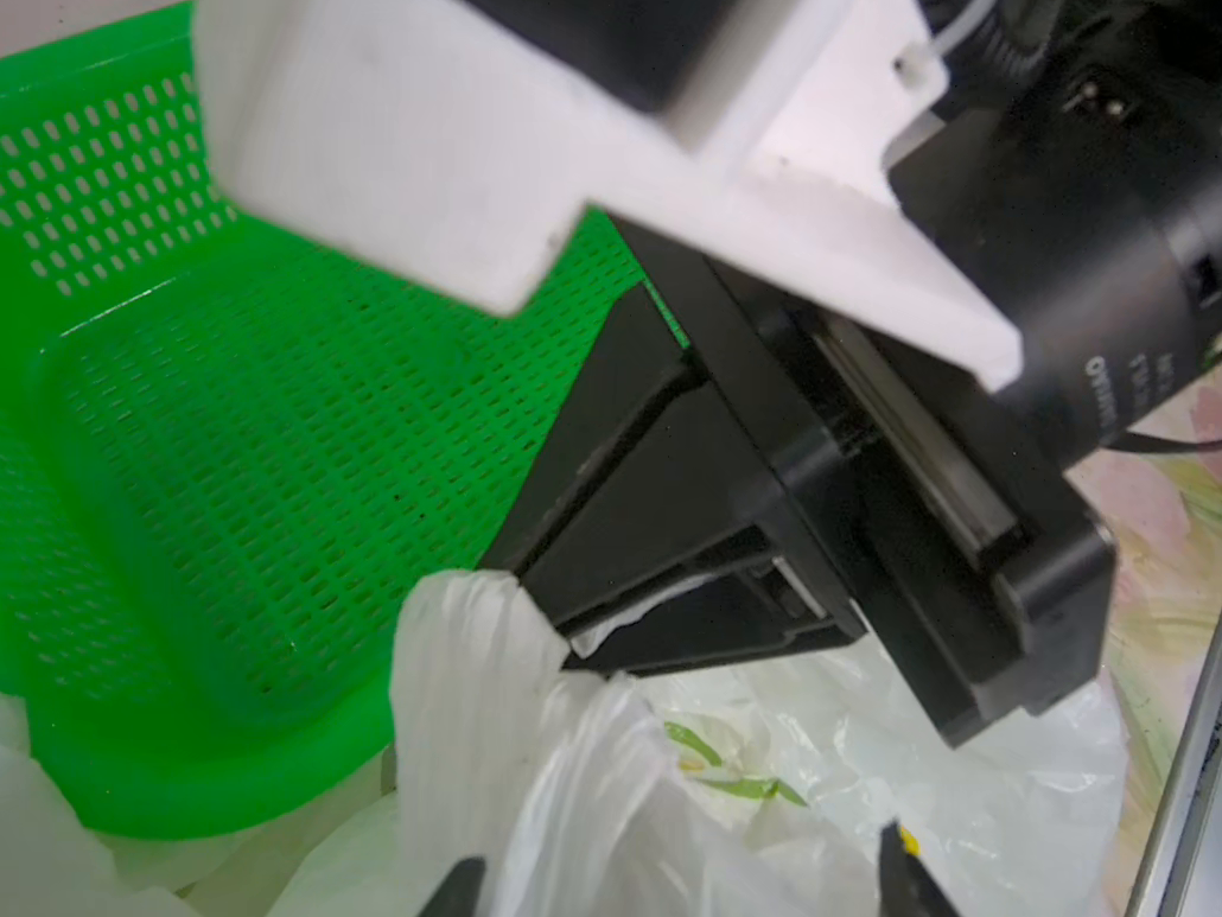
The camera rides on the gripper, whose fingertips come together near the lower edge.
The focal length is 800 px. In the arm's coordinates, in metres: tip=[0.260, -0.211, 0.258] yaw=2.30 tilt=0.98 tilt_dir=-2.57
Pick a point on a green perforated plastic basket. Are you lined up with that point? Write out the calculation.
Green perforated plastic basket: at (160, 438)
Where the gripper would land if lowered vertically: (542, 909)
Offset right in the image ≈ -0.173 m
Offset up in the image ≈ 0.165 m
Image right, in the arm's axes = (cos(yaw), sin(yaw)) = (cos(2.30), sin(2.30)) = (-0.666, 0.746)
Image up, in the arm's axes = (-sin(yaw), cos(yaw)) = (-0.746, -0.666)
Move = offset right × image right + offset up × image up = -0.173 × (-0.666, 0.746) + 0.165 × (-0.746, -0.666) = (-0.008, -0.239) m
New position = tip + move = (0.260, -0.211) + (-0.008, -0.239) = (0.252, -0.450) m
Length of the move = √((-0.008)² + (-0.239)²) = 0.239 m
Lined up (within 0.02 m)? 0.239 ≥ 0.02, so no
